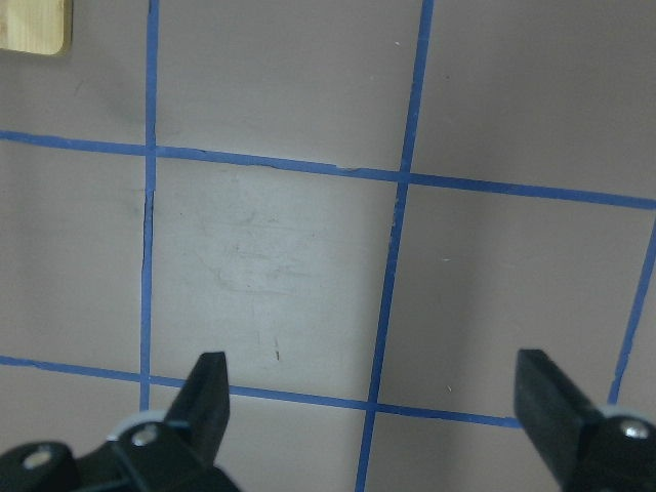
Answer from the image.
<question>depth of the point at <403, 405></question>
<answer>49.5 cm</answer>
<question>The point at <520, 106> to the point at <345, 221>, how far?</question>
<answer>18.7 cm</answer>
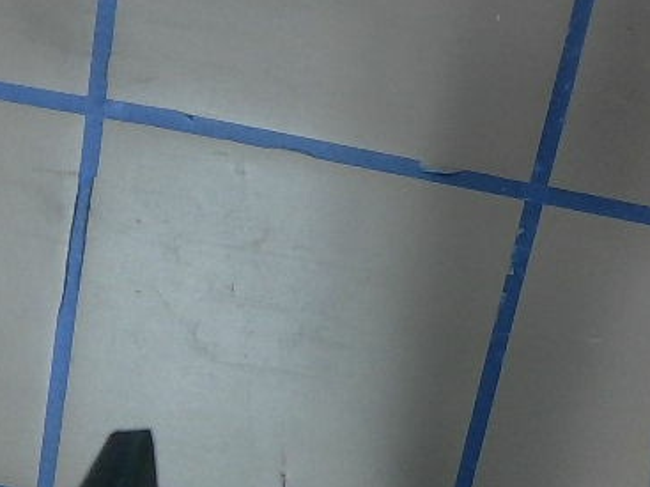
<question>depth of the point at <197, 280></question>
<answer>46.1 cm</answer>
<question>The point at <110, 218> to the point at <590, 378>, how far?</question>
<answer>28.0 cm</answer>
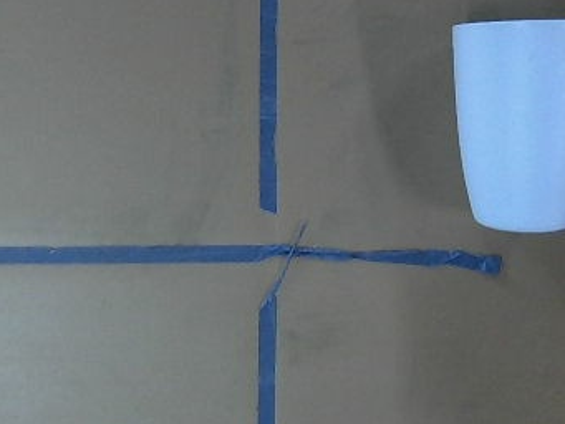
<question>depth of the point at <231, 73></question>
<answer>43.3 cm</answer>
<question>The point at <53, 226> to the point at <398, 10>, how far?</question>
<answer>23.0 cm</answer>
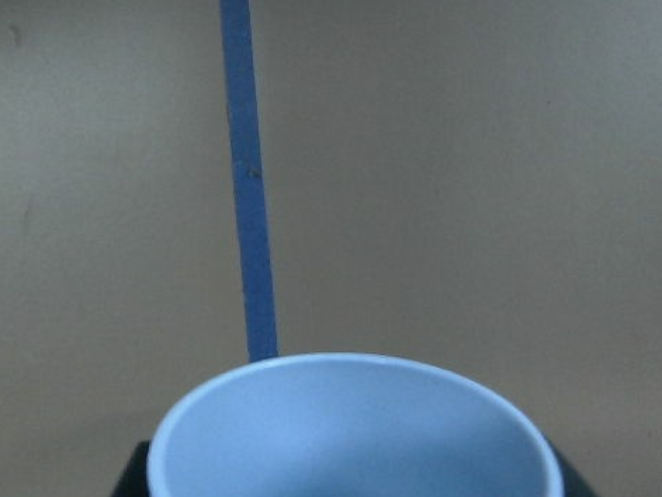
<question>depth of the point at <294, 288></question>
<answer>22.3 cm</answer>
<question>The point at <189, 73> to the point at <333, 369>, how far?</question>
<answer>11.3 cm</answer>
